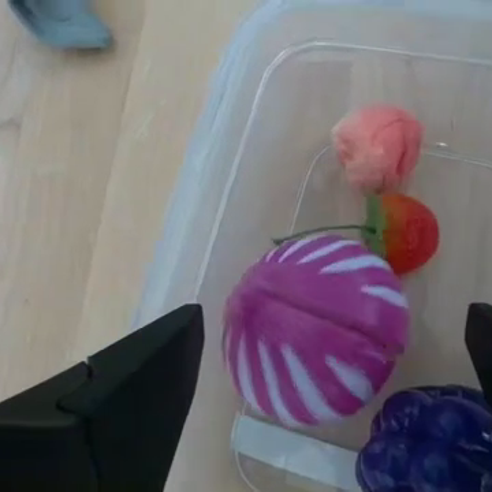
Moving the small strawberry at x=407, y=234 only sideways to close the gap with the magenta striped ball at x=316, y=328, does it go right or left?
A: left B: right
A: left
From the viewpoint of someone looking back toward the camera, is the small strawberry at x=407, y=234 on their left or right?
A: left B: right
A: left
